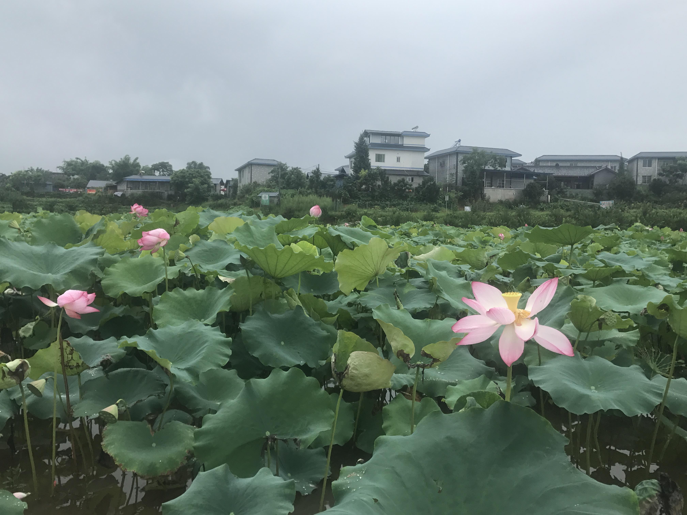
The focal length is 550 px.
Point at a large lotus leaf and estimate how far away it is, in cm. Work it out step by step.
Location: (263, 419)
Opposite edges: (196, 454), (322, 390)
Apparent span = sqrt((322 - 196)^2 + (454 - 390)^2) = 141 px
True span ≈ 44.7 cm
Depth = focal length * true span / apparent span = 550 * 44.7 / 141 = 174.4 cm
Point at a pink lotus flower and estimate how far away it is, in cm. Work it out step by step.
Location: (511, 321)
Opposite edges: (460, 318), (569, 340)
Apparent span = sqrt((569 - 460)^2 + (340 - 318)^2) = 111 px
True span ≈ 25.8 cm
Depth = focal length * true span / apparent span = 550 * 25.8 / 111 = 127.8 cm
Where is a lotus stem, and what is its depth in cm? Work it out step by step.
Location: (661, 405)
Opposite edges: (646, 476), (678, 336)
Apparent span = sqrt((678 - 646)^2 + (476 - 336)^2) = 144 px
True span ≈ 51.9 cm
Depth = focal length * true span / apparent span = 550 * 51.9 / 144 = 198.2 cm
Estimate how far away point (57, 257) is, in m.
2.576
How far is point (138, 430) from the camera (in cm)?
182.8
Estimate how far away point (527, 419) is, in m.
1.317
